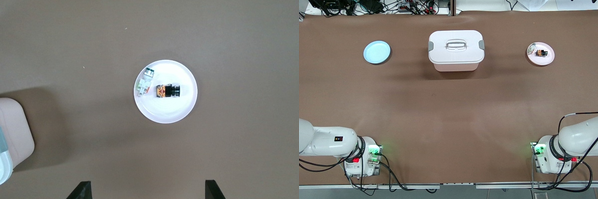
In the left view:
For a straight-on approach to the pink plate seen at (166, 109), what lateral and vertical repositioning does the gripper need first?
Right: 3.2cm and up: 2.3cm
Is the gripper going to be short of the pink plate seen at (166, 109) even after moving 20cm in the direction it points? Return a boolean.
True
